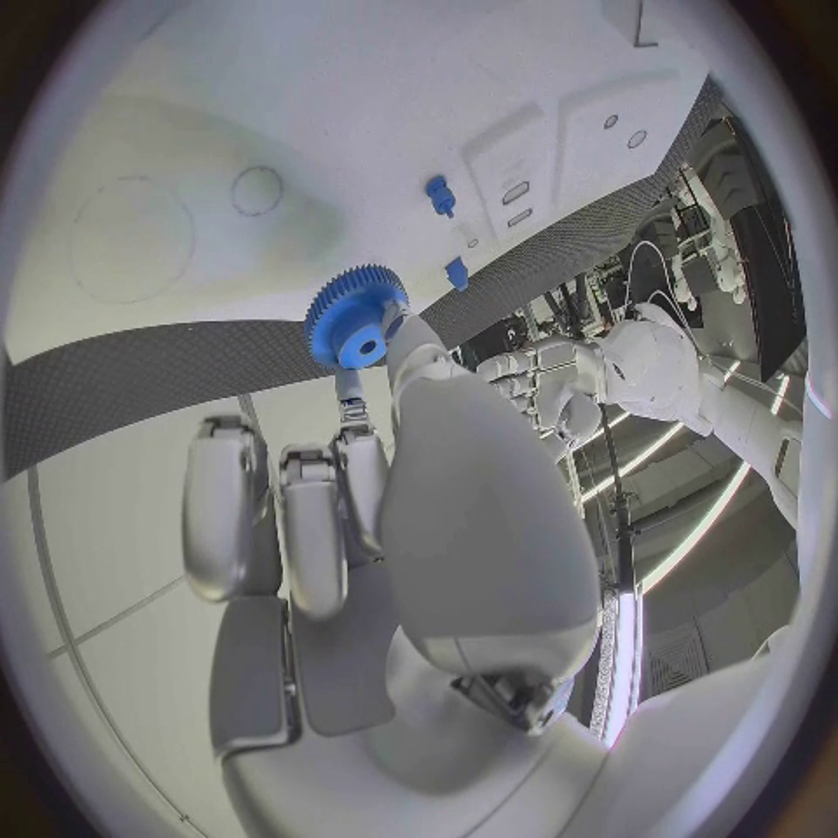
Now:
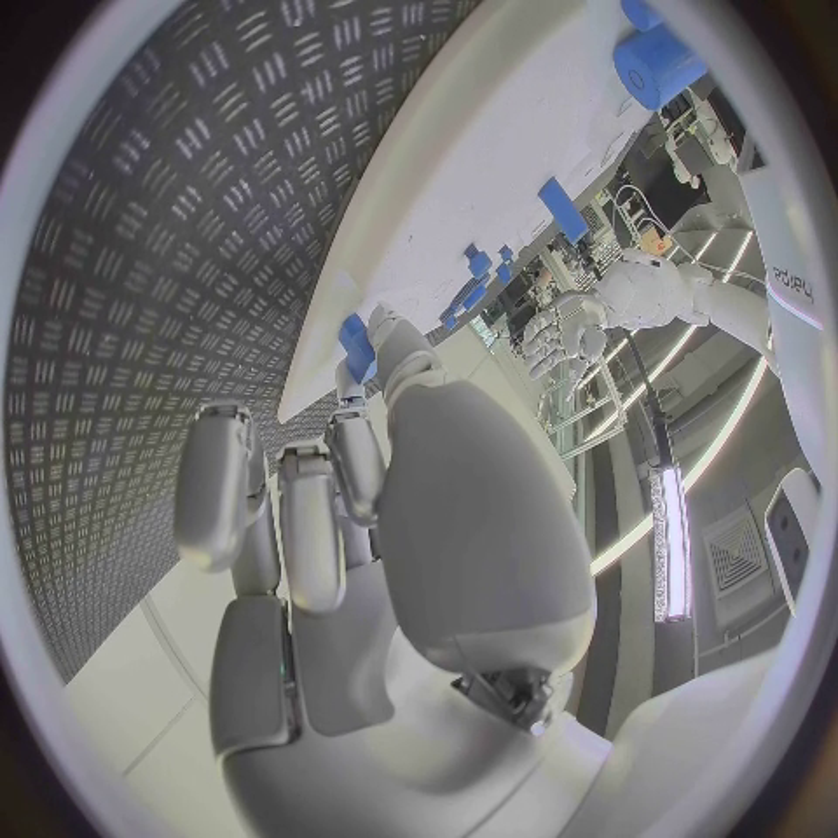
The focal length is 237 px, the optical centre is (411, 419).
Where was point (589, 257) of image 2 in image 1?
[577, 331]
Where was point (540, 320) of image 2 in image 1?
[509, 361]
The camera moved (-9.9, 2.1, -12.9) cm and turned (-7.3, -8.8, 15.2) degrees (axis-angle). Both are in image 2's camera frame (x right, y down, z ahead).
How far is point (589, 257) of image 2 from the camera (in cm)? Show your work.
Same point in image 1: (577, 331)
Lens distortion: too large to triangulate
Depth by eye ≈ 64.0 cm
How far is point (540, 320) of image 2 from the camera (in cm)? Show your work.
Same point in image 1: (509, 361)
Lens distortion: too large to triangulate
Depth by eye ≈ 35.5 cm
